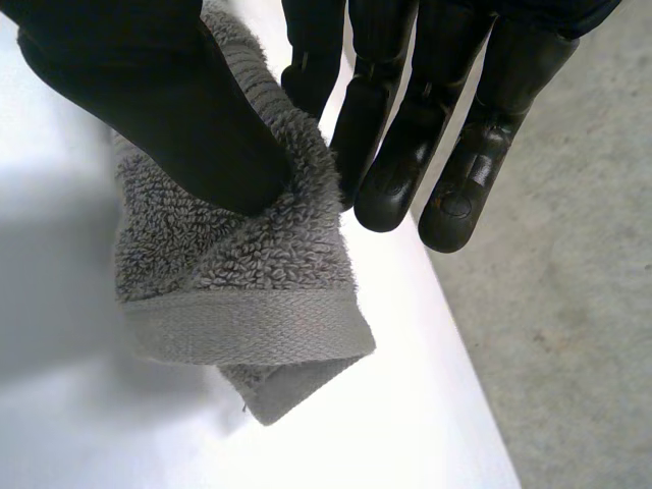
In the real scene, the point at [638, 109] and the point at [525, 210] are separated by 18.2cm, point to point.
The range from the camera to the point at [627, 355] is 53.0cm.
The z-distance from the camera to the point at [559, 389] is 57.1cm.
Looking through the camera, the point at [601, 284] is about 54.1cm away.
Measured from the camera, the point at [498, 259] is 60.3cm away.
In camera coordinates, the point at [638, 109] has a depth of 51.4cm.
